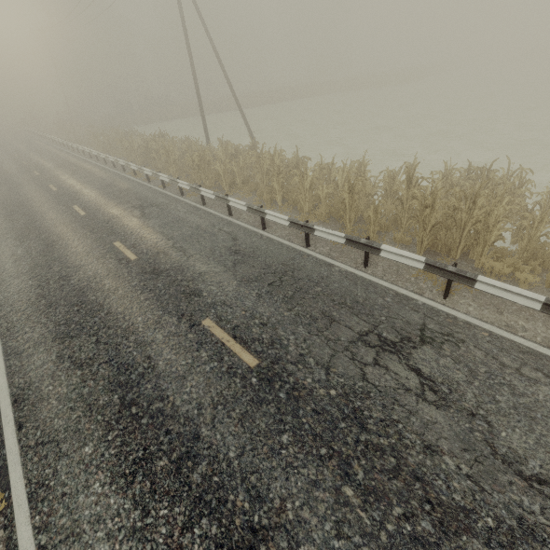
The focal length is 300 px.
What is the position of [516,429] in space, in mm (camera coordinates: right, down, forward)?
(3301, 2107, 4028)

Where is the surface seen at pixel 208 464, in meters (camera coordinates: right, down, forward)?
(-0.92, 2.63, 4.14)

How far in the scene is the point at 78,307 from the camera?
297 inches

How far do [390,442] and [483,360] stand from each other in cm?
232

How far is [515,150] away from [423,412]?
61.3 feet

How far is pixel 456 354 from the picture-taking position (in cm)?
514

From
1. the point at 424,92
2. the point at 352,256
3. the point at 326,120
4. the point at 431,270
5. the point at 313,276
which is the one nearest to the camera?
the point at 431,270

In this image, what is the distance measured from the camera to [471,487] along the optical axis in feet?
11.7

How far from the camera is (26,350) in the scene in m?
6.56

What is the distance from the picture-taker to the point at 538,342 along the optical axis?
211 inches

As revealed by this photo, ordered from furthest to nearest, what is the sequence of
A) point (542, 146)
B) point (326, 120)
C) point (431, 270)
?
point (326, 120) > point (542, 146) > point (431, 270)

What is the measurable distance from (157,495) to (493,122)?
2936 centimetres

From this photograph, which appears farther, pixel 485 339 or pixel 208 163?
pixel 208 163

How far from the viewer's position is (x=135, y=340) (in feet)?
20.7

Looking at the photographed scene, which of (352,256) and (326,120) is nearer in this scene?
(352,256)

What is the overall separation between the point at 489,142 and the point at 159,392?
22534 millimetres

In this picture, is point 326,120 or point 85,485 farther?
point 326,120

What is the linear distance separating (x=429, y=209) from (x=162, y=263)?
23.8 feet

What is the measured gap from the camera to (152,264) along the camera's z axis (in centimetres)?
879
